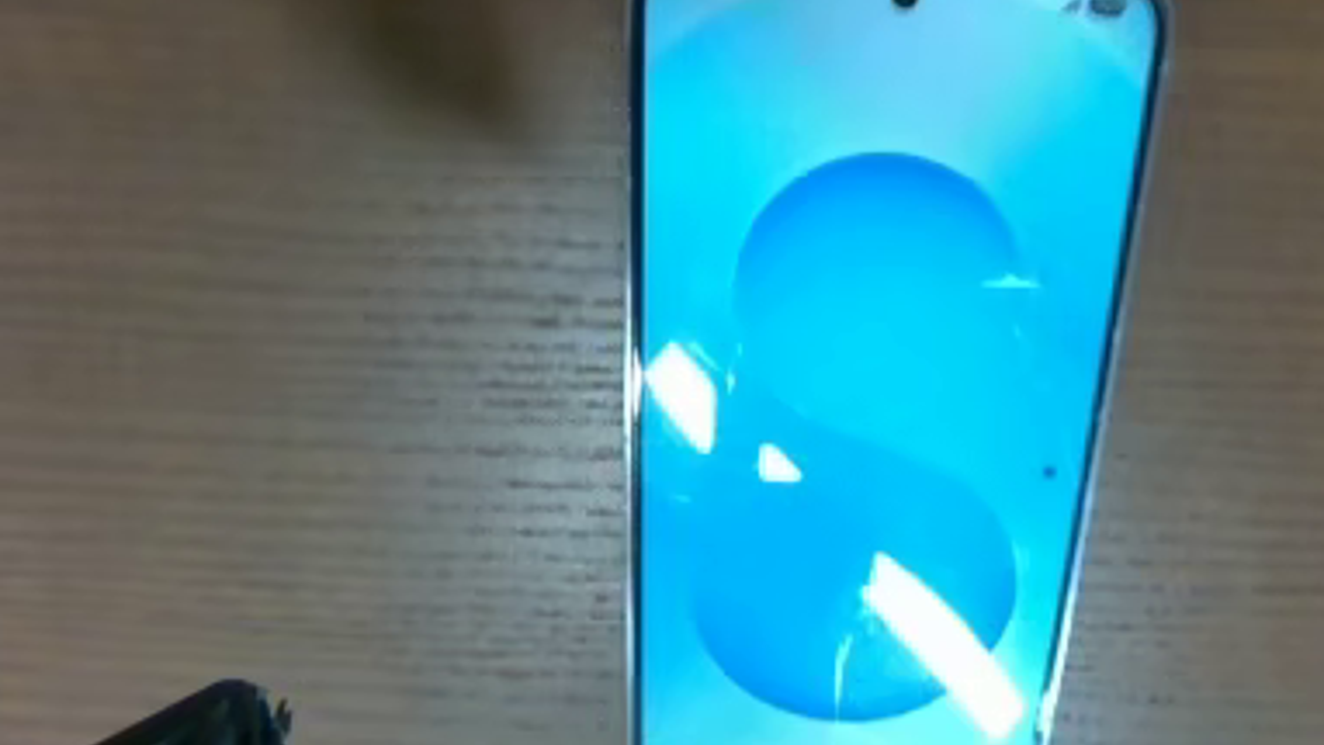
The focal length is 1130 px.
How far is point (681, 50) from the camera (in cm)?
14.4
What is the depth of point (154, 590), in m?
0.180
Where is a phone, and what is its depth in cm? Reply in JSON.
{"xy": [895, 91], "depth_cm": 14.6}
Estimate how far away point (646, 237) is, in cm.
15.3
